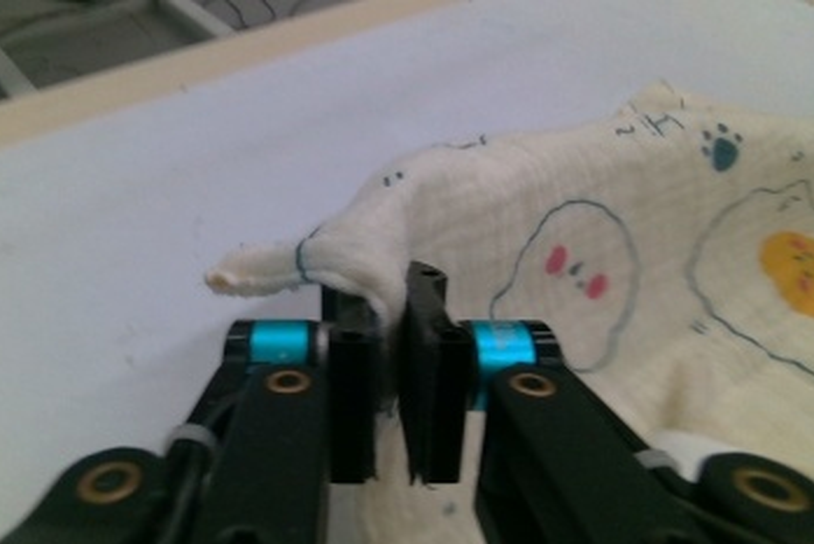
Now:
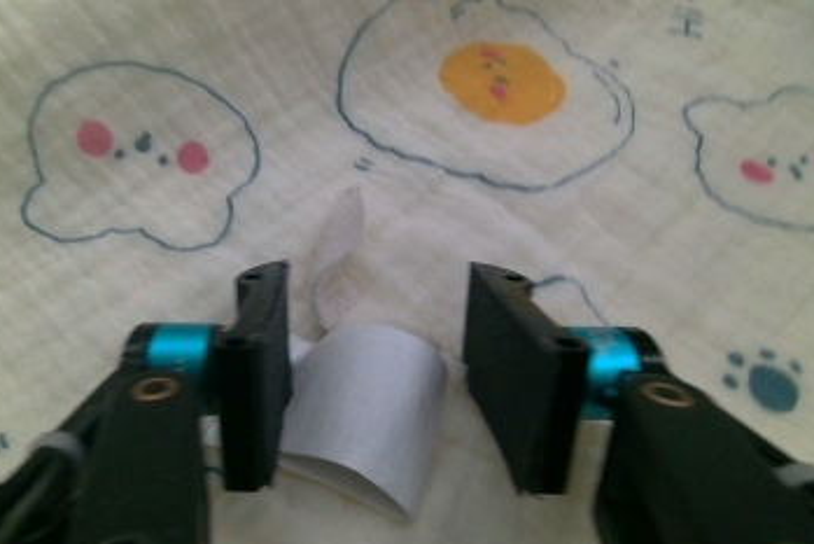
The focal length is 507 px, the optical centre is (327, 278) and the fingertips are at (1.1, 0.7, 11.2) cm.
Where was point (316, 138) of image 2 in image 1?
[670, 292]
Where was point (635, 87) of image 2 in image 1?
out of view
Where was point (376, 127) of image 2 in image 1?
[713, 295]
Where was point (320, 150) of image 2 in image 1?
[672, 304]
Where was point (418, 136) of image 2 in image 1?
[745, 313]
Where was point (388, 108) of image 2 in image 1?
[720, 277]
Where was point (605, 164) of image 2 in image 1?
out of view
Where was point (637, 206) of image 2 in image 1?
out of view
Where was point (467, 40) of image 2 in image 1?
[782, 228]
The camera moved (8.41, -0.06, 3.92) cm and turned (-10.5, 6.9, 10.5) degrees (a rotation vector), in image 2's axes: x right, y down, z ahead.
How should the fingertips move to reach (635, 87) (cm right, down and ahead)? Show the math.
Same point in image 1: out of view, so can't triangulate
Depth ≈ 15.5 cm
Right of the camera = (x − centre x) × depth / focal length = (635 − 327) × 15.5 / 507 = 9.4 cm
Down from the camera = (y − centre y) × depth / focal length = (87 − 278) × 15.5 / 507 = -5.8 cm
Offset = (right, down, depth) − fingertips = (9.4, -5.8, 15.5) − (1.1, 0.7, 11.2) = (8.3, -6.5, 4.3) cm
If I closed now, would that point be between the fingertips? no
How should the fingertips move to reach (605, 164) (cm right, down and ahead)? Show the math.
Same point in image 1: out of view, so can't triangulate
Depth ≈ 14.0 cm
Right of the camera = (x − centre x) × depth / focal length = (605 − 327) × 14.0 / 507 = 7.7 cm
Down from the camera = (y − centre y) × depth / focal length = (164 − 278) × 14.0 / 507 = -3.1 cm
Offset = (right, down, depth) − fingertips = (7.7, -3.1, 14.0) − (1.1, 0.7, 11.2) = (6.6, -3.8, 2.8) cm
If I closed now, would that point be between the fingertips? no
